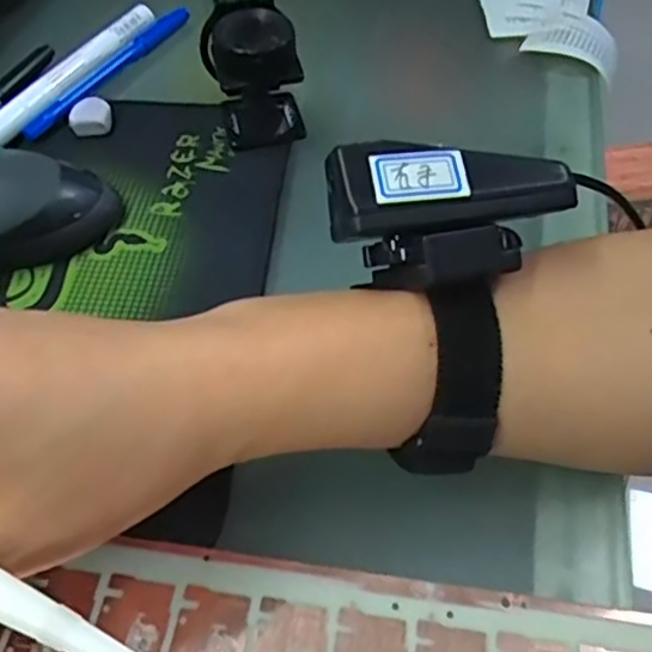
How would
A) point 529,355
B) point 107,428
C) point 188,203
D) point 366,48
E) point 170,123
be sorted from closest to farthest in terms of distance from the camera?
1. point 107,428
2. point 529,355
3. point 188,203
4. point 170,123
5. point 366,48

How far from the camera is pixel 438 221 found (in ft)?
0.624

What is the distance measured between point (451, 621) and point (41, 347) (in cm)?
14.3

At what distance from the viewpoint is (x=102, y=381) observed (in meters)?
0.157

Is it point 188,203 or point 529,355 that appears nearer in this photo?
point 529,355

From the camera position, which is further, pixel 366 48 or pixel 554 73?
pixel 366 48

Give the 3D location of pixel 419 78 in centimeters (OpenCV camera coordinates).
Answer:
(6.3, -16.7, 45.1)

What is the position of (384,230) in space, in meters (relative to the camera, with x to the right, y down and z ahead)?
(0.016, -0.027, 0.189)

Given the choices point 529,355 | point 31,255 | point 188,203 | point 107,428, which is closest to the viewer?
point 107,428

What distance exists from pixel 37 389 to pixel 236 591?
0.328ft

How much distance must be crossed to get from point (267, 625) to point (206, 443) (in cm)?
7.0

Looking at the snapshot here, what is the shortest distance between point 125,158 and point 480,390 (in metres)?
0.237

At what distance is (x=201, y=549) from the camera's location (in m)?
0.220

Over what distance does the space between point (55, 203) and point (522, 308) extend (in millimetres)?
202

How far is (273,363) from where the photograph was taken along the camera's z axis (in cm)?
17.9

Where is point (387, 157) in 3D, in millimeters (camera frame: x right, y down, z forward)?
(17, -48, 191)

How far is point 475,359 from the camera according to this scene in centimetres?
19.4

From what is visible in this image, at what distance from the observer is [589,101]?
1.192 feet

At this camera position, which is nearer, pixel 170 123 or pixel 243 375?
pixel 243 375

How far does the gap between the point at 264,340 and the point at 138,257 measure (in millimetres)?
142

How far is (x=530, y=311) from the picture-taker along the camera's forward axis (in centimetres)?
20.3

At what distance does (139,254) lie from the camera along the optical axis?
0.997ft

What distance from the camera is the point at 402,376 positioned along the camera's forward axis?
0.187 metres
